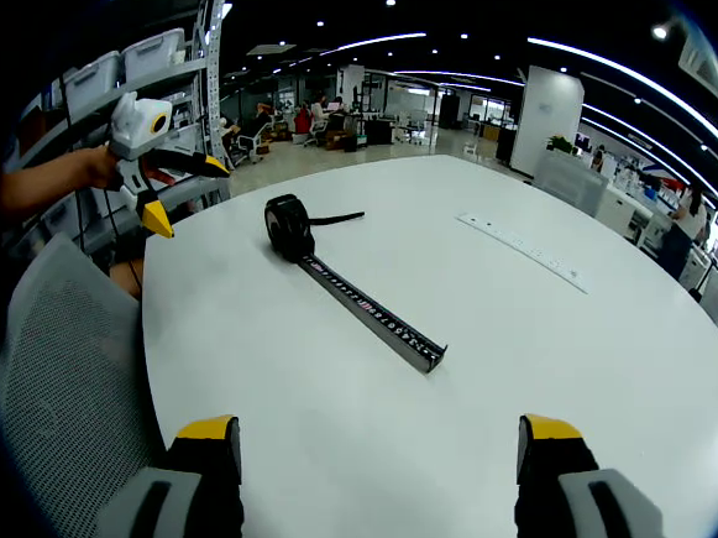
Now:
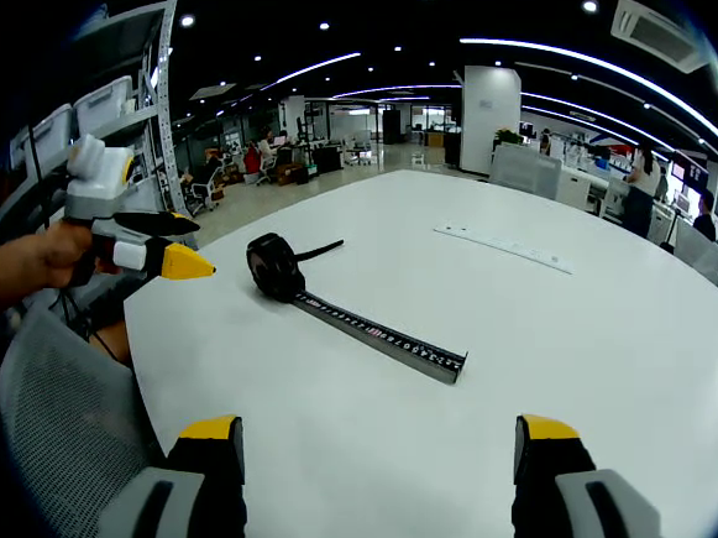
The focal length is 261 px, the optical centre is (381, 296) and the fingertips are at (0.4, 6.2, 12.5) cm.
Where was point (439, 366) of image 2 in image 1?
[416, 353]
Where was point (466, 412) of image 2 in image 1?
[445, 407]
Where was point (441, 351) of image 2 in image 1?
[423, 338]
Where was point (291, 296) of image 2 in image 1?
[298, 257]
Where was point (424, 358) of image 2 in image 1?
[405, 341]
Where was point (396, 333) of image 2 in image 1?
[384, 310]
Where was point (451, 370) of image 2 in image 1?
[426, 358]
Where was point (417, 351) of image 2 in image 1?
[399, 333]
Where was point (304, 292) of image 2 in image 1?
[312, 255]
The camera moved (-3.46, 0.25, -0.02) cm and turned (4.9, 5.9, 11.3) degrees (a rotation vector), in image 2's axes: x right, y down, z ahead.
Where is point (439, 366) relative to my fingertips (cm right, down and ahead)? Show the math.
In image 1: (416, 353)
Lens distortion: small
With the camera's turn undone = (416, 353) rotated by (-4.9, -5.9, -11.3) degrees = (402, 371)
Disparity in x = 402 - 439 = -37 px
Pixels from centre = 402 - 381 = 21 px
Depth = (focal length * move right - pixels from centre * move ahead) / disparity = (261 * (-3.46) - 21 * (-0.02)) / (-37) = (-903.06 - (-0.42)) / (-37) = -902.64 / (-37) = 24.4 cm
Right of the camera ≈ 5.6 cm
Down from the camera ≈ 6.8 cm
Offset = (right, down, depth) - fingertips = (5.6, 6.8, 24.4) - (0.4, 6.2, 12.5) = (5.2, 0.6, 11.9) cm
Would the fingertips close on that exact spot? no
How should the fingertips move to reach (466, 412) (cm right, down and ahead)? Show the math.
In image 1: (445, 407)
Lens distortion: too large to triangulate
Depth by eye ≈ 21.2 cm
Right of the camera ≈ 7.7 cm
Down from the camera ≈ 10.5 cm
Offset = (right, down, depth) - fingertips = (7.7, 10.5, 21.2) - (0.4, 6.2, 12.5) = (7.3, 4.3, 8.7) cm
Would the fingertips close on that exact spot? no
